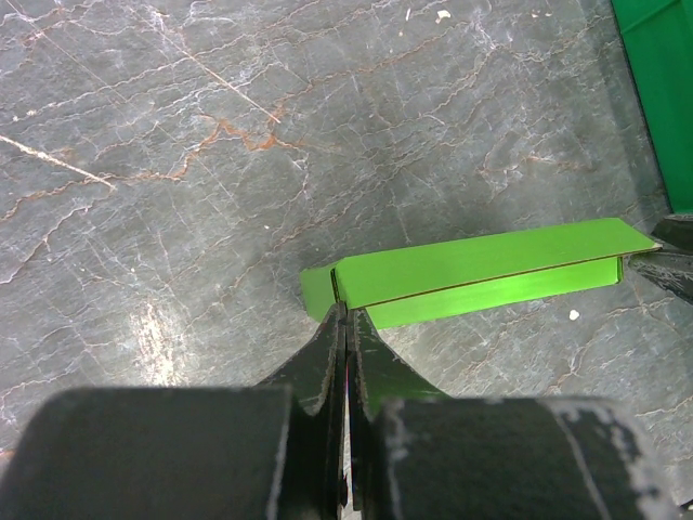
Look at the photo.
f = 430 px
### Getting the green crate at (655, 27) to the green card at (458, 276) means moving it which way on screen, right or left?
Left.

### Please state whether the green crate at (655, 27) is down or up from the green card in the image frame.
Up.

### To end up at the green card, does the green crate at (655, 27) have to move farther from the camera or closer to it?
Closer.

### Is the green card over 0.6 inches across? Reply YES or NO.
YES.

